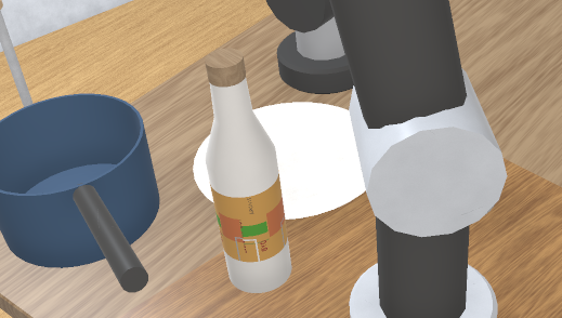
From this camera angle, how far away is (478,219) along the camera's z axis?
562mm

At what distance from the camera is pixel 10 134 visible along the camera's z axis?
872 millimetres

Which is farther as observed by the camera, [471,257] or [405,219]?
[471,257]

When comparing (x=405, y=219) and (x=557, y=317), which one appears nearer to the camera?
(x=405, y=219)

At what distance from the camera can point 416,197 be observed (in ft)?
1.795

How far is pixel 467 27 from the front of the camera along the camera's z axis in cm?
110.3

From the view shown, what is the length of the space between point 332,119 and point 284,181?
110 millimetres

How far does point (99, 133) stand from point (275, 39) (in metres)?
0.323

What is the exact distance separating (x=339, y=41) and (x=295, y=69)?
0.063 metres

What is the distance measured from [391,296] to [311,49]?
0.433 m

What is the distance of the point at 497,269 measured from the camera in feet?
2.445

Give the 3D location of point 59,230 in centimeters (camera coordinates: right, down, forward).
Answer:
(-21.0, 6.8, 78.0)

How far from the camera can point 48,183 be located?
36.12 inches

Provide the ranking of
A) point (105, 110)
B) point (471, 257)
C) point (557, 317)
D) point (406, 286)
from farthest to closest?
point (105, 110)
point (471, 257)
point (557, 317)
point (406, 286)

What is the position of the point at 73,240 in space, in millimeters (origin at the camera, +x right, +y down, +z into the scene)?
(-199, 78, 790)

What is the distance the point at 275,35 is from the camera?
3.744 ft

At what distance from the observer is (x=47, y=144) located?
90.7cm
